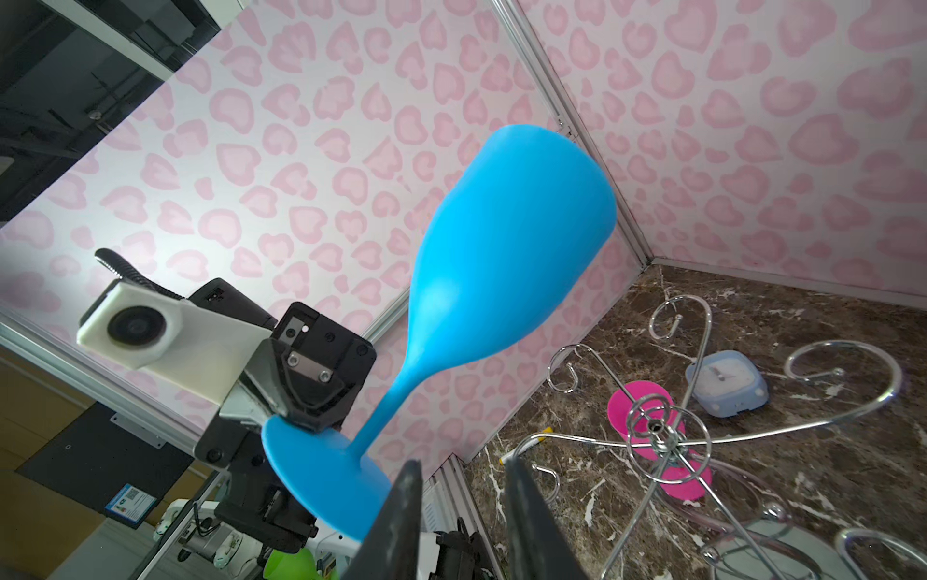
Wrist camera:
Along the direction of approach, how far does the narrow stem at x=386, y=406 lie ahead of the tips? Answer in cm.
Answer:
approximately 5.4 cm
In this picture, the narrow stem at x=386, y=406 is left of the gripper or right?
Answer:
left
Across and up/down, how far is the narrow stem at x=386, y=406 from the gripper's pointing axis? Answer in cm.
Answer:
left 3.4 cm, then down 2.8 cm
